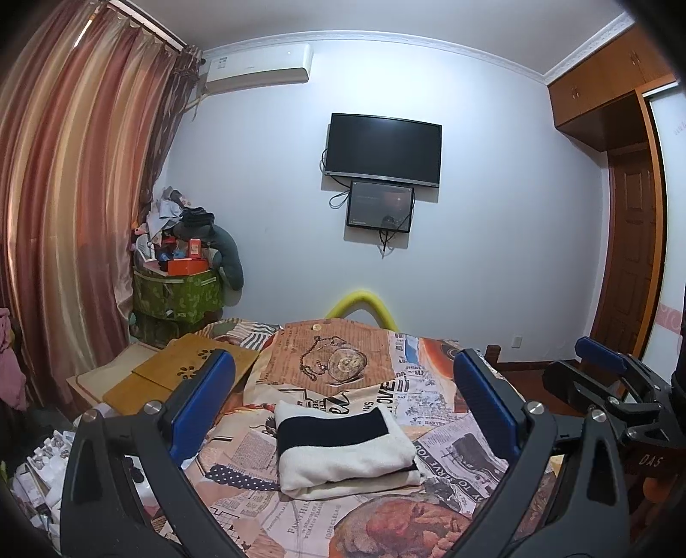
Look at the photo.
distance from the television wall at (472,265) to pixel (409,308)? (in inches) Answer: 21 in
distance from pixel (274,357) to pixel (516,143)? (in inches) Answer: 82 in
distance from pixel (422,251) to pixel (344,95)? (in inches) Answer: 48 in
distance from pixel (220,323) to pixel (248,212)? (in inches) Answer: 35 in
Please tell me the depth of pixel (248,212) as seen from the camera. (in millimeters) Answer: 1713 mm
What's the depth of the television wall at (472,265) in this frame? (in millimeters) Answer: 1642 mm
